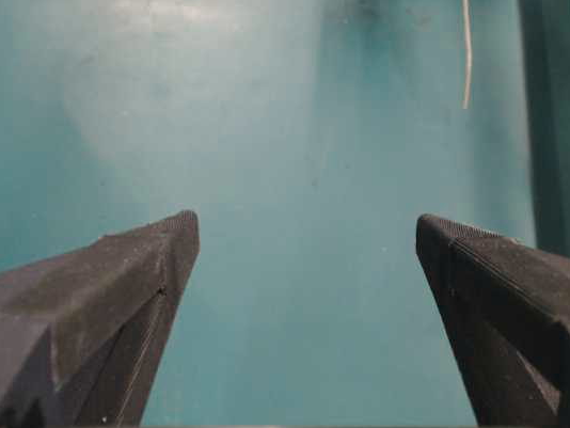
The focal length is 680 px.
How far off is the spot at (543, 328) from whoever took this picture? 9.8 cm
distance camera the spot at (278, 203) 30.3 cm
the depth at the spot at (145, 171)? 30.7 cm
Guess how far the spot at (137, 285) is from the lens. 12.0 cm
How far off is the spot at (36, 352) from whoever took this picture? 8.9 cm
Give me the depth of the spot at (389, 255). 29.3 cm
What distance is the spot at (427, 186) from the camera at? 31.2 cm
